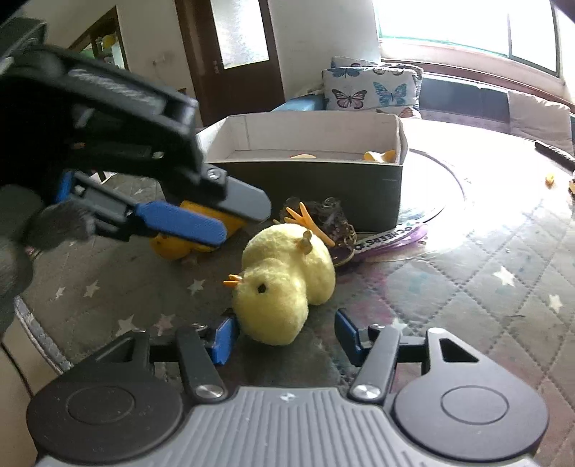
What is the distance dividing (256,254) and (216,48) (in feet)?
8.83

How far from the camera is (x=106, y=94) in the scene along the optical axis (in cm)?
6.3

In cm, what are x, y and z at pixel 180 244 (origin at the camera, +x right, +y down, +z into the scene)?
(-9.6, 0.9, 22.8)

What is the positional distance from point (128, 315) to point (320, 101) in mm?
1673

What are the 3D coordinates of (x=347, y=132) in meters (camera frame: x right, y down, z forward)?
(0.089, -0.151, 0.373)

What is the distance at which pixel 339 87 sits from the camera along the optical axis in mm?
1486

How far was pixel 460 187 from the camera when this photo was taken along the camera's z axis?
11.51 inches

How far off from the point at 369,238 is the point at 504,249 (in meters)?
0.14

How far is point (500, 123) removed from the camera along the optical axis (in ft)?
4.34

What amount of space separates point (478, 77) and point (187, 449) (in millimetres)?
2501

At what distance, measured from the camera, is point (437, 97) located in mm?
1457

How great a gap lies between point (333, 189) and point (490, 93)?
6.445 ft

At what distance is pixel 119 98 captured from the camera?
0.07 meters

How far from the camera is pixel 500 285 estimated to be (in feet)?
0.54

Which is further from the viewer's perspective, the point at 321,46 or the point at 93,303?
the point at 321,46

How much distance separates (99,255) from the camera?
28.3cm

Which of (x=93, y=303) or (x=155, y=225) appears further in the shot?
(x=93, y=303)

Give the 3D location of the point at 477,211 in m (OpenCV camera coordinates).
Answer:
(0.213, -0.027, 0.245)

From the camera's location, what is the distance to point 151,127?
7.6 centimetres

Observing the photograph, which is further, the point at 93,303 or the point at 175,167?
the point at 93,303

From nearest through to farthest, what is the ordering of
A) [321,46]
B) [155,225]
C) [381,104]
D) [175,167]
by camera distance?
[175,167] → [155,225] → [381,104] → [321,46]

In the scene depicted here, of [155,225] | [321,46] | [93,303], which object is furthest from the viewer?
[321,46]

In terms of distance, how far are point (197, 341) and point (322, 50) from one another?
83.75 inches
